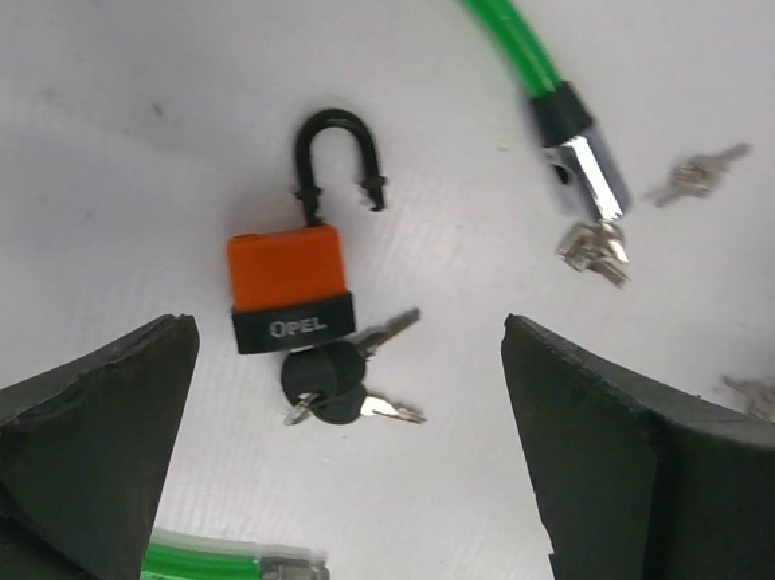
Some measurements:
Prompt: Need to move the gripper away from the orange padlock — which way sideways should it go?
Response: Right.

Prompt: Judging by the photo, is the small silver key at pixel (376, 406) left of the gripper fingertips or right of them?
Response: Right.

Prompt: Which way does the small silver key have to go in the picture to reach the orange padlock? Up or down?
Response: Up.

